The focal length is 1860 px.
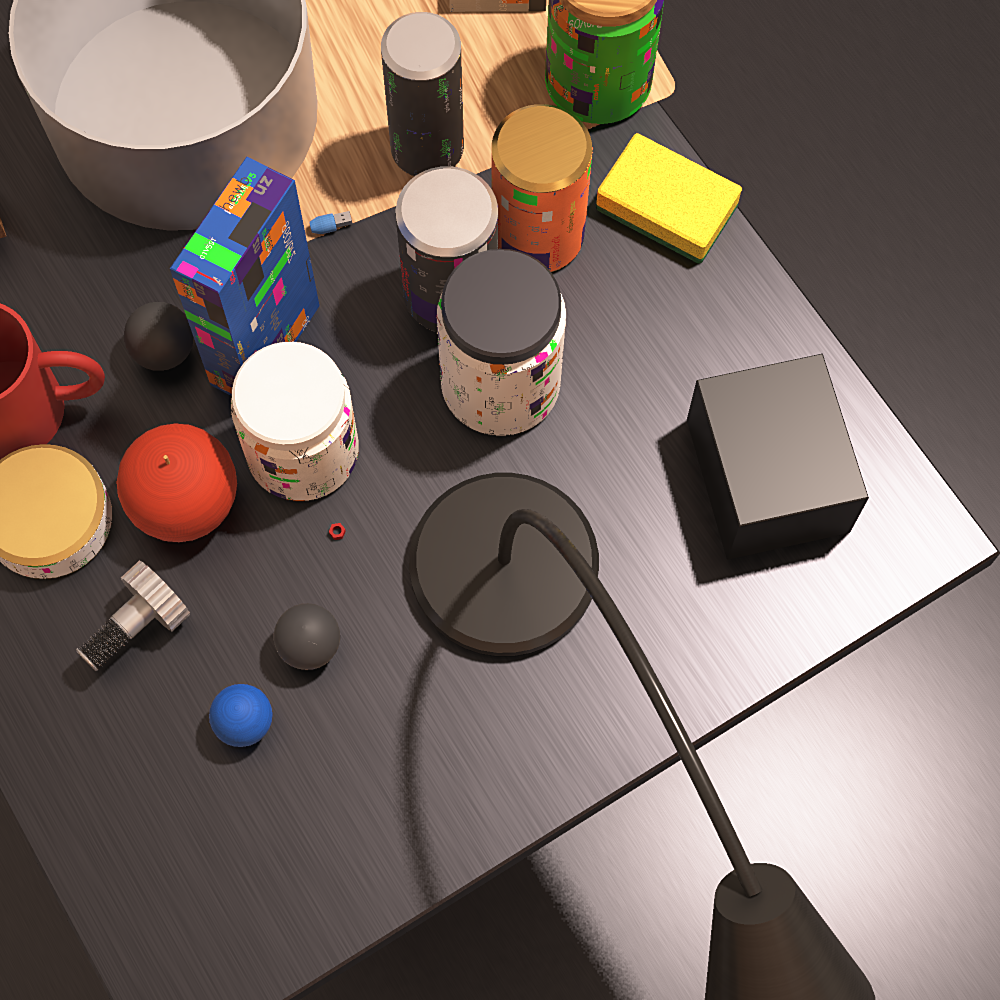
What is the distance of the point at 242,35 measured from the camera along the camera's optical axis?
137.4cm

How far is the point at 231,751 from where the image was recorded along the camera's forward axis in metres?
1.191

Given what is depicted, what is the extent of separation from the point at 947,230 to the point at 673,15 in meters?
0.456

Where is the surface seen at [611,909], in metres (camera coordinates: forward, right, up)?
(2.016, 0.121, -0.445)

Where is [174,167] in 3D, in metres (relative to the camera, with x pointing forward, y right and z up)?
(1.238, -0.217, 0.222)

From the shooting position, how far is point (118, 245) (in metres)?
1.318

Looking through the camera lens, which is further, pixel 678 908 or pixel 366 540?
pixel 678 908

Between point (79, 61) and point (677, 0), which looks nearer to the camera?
point (79, 61)

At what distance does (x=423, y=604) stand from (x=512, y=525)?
0.129 metres

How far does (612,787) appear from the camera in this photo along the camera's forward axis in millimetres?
1184

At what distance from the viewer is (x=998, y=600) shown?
2140 mm

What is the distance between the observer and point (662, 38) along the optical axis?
240.4cm

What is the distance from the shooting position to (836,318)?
2265 millimetres

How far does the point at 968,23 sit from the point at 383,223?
135.7cm

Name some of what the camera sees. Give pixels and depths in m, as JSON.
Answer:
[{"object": "ball", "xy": [306, 636], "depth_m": 1.175}]

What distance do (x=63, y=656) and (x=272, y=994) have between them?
25.9cm

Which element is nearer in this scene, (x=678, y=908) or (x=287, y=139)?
(x=287, y=139)

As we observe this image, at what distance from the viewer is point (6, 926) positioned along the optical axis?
200.8 cm
